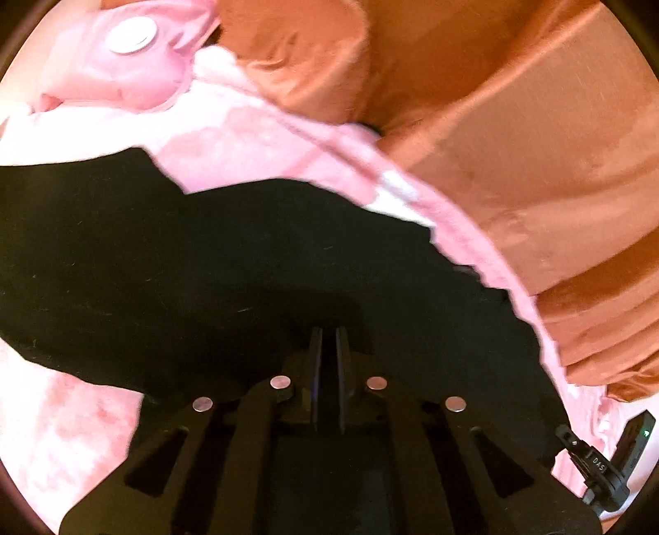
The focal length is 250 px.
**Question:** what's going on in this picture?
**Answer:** a dark gripper is held over a black piece of cloth lying on pink and white fabric, with orange fabric bunched up behind it and a pink item with a white disc at the top left.

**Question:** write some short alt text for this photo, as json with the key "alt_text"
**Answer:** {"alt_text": "a gripper's dark jaws pointing at rumpled fabric"}

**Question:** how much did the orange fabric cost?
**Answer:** can't tell from the photo

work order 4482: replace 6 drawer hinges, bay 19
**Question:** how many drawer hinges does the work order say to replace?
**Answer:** the work order says to replace 6 drawer hinges.

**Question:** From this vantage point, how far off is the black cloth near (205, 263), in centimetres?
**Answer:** Looks like 12.4 cm.

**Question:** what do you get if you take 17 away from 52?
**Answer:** 52 minus 17 is 35.

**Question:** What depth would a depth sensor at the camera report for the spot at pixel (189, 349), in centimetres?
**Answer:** The camera is 10.3 cm from the spot at pixel (189, 349).

